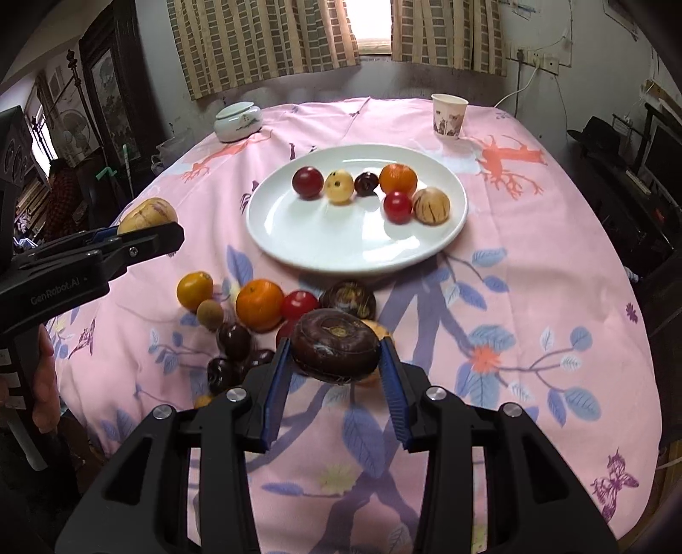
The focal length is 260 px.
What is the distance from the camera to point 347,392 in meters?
0.18

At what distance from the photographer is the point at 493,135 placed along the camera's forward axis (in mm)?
412

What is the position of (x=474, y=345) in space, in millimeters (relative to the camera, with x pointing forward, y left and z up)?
(185, -110, -53)

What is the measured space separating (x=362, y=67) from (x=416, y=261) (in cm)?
113.9

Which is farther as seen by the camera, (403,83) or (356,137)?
(403,83)

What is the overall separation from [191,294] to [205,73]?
1.38 metres

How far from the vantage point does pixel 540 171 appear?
311 mm

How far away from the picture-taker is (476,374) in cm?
16.9

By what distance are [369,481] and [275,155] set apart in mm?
511

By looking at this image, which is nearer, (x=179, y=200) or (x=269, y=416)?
(x=269, y=416)

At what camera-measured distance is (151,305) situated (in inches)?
10.28

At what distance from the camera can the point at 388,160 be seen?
13.76 inches

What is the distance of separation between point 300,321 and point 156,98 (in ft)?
6.21

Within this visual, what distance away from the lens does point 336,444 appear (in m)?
0.16

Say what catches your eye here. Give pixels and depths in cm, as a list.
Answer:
- bench [533,239]: 23.3 cm
- dark fruit [335,346]: 10.7 cm
- yellow fruit [195,290]: 23.1 cm

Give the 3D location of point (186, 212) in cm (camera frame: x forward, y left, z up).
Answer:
(37.8, 25.4, 11.1)

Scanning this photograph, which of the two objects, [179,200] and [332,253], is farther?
[179,200]

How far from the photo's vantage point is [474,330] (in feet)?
0.64
